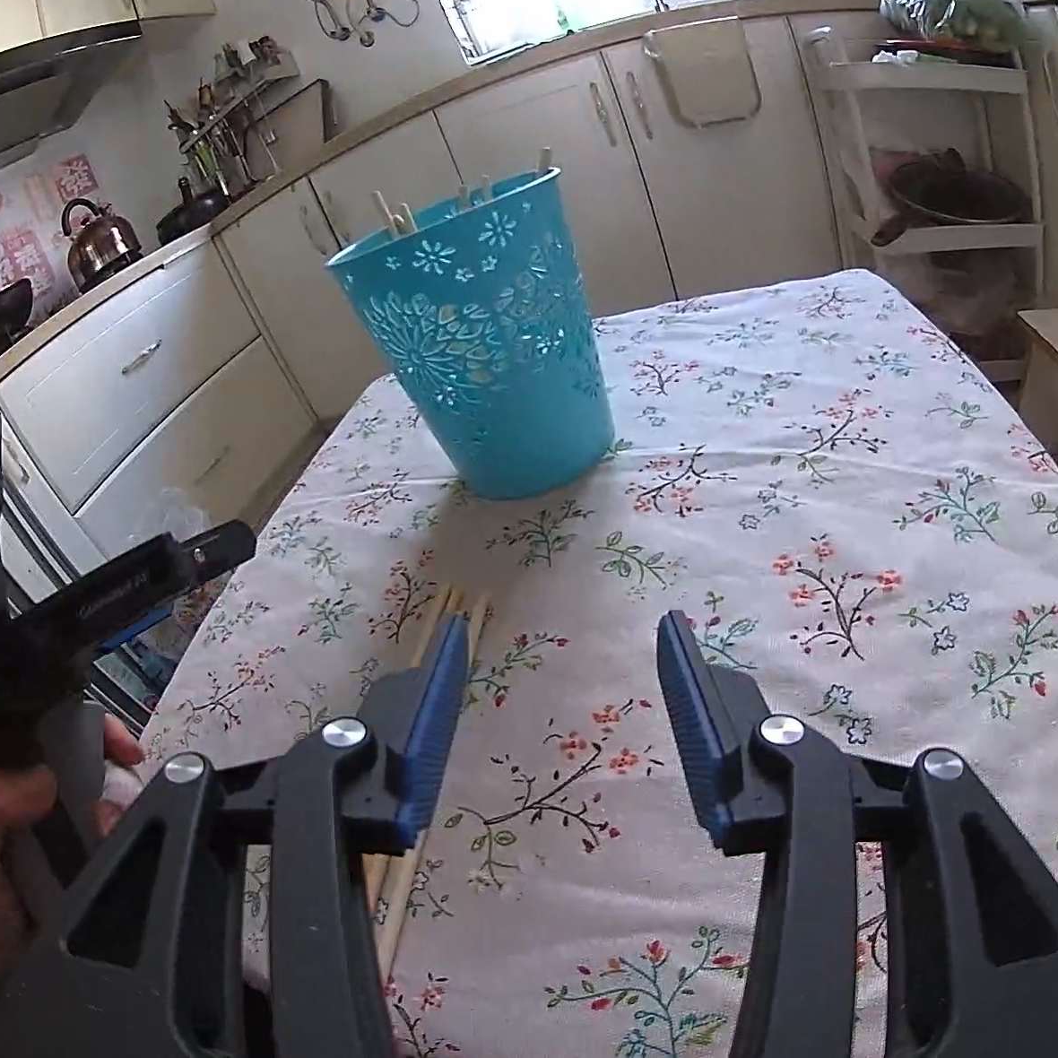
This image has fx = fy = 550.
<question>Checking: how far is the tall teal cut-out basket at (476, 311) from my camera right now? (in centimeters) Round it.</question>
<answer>About 24cm</answer>
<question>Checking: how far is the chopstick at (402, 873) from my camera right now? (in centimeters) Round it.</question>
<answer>About 15cm</answer>
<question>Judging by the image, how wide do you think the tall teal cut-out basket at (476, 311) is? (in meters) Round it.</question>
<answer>About 0.10m</answer>
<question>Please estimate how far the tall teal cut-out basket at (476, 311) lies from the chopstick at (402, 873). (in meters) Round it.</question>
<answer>About 0.23m</answer>
